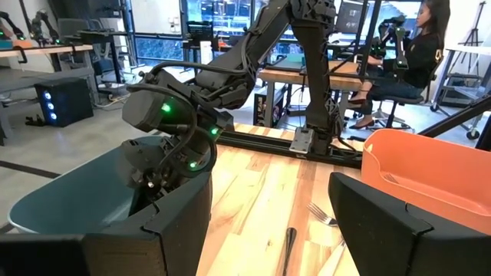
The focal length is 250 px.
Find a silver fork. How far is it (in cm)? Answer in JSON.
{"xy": [321, 215], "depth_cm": 48.0}
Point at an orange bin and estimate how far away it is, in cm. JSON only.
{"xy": [425, 169], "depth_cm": 56.0}
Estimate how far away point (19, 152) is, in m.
2.139
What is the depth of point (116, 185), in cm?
45.4
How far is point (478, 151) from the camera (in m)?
0.495
